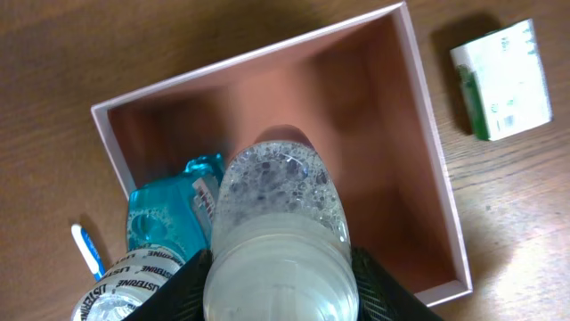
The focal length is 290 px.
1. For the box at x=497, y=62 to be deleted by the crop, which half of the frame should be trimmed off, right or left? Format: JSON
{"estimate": "right"}
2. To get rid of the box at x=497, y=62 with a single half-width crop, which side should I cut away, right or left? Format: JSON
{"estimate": "right"}
